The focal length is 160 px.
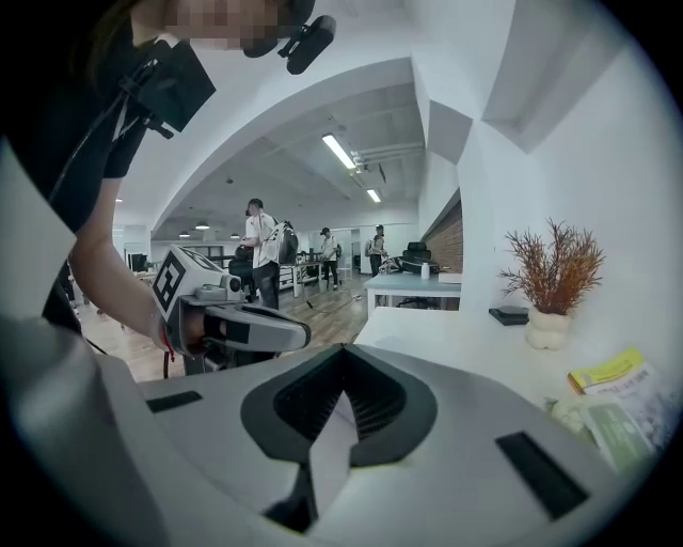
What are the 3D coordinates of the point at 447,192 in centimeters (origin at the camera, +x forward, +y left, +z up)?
(121.1, -91.4, 67.5)

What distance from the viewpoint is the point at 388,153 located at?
8.204 feet

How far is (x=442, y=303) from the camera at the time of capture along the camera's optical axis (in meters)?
1.989

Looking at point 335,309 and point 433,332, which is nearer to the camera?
point 433,332

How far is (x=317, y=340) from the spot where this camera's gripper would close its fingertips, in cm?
190.0

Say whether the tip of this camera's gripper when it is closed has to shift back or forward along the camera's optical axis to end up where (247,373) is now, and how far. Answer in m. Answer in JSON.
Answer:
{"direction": "back", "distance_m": 0.053}

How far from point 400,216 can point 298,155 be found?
3.087 m

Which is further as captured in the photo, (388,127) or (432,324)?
(388,127)

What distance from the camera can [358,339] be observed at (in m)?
0.366

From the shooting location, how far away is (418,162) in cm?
290.9

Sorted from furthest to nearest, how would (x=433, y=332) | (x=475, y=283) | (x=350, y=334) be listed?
(x=350, y=334) → (x=475, y=283) → (x=433, y=332)

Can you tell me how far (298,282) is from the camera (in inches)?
149.91

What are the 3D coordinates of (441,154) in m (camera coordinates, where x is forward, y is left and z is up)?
(0.743, -0.566, 0.670)

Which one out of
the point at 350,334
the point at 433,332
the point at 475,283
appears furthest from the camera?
the point at 350,334

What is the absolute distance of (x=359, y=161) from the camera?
2.827m

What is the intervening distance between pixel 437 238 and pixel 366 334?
107.98 inches

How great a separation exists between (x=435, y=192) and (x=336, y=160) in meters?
2.358

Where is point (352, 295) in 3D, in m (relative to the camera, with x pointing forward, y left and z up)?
(3.655, -0.192, -0.601)

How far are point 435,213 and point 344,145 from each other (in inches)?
81.23

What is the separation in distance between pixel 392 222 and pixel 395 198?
30.22 inches

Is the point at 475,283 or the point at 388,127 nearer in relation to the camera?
the point at 475,283

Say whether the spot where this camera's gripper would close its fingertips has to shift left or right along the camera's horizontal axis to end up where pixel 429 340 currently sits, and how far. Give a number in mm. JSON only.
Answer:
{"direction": "right", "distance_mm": 209}

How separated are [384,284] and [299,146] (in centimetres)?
311.1

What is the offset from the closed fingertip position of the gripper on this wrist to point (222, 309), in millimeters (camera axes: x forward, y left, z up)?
(32, 116, 12)

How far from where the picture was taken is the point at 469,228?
2.207ft

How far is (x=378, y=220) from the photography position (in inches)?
177.30

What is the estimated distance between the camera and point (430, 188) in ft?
7.084
